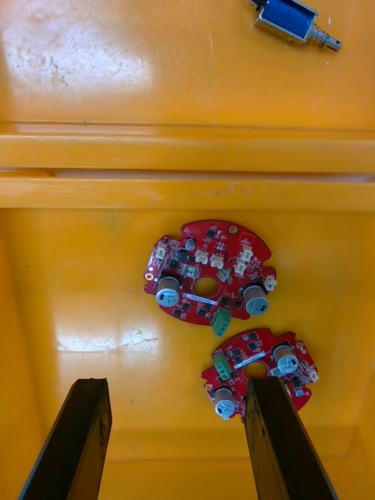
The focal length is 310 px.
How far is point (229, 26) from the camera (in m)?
0.177
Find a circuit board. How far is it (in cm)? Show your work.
Pixel: (234, 258)
Edge pixels: (145, 272), (275, 272)
Size in the image = 275 − 145 = 130 px
True size ≈ 9.3 cm
Depth = focal length × true size / size in the image = 310 × 9.3 / 130 = 22.2 cm
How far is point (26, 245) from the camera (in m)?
0.219
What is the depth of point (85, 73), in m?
0.184
